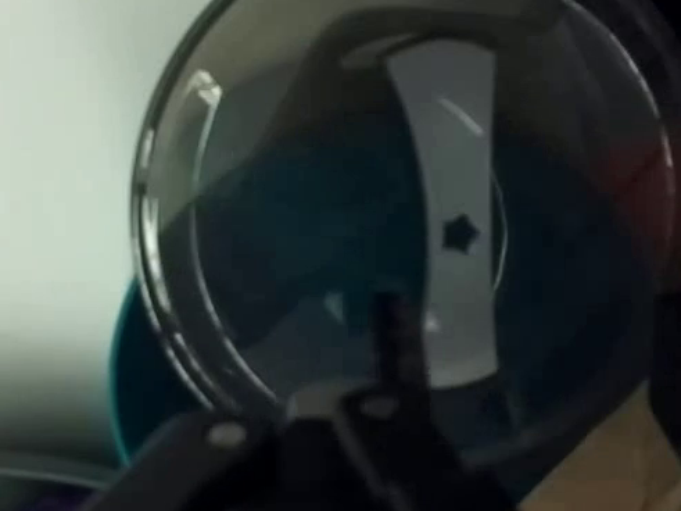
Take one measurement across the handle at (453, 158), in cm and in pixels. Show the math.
True span ≈ 6.4 cm
Endpoints: (438, 39), (483, 379)
Span in the image = √((483 - 438)² + (379 - 39)²) = 343 px
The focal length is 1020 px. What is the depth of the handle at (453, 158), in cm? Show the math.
Depth = focal length · true span / span in the image = 1020 · 6.4 / 343 = 19.0 cm
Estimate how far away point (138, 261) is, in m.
0.185
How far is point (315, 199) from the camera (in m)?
0.185
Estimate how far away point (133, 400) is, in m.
0.202
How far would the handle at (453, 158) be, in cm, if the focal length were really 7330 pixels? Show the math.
Depth = focal length · true span / span in the image = 7330 · 6.4 / 343 = 136.8 cm
